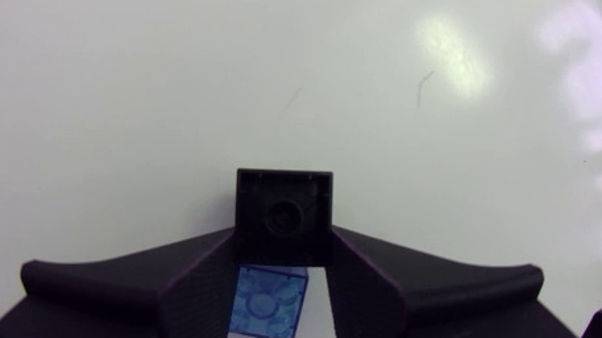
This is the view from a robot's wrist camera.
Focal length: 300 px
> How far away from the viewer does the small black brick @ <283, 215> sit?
10.4 cm.
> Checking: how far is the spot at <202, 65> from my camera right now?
13.1 cm.
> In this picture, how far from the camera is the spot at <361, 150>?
13.2 cm.
